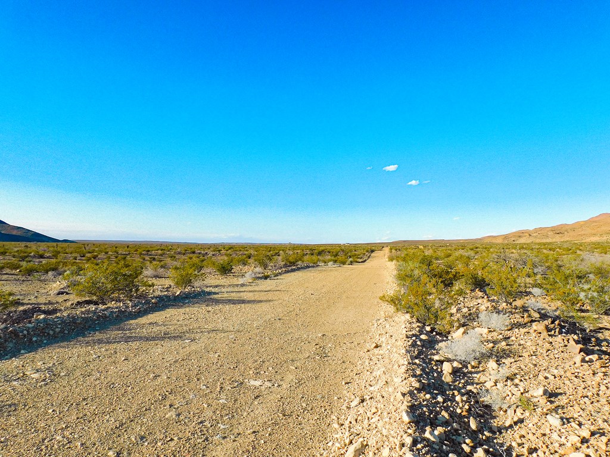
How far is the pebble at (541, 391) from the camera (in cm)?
457.4
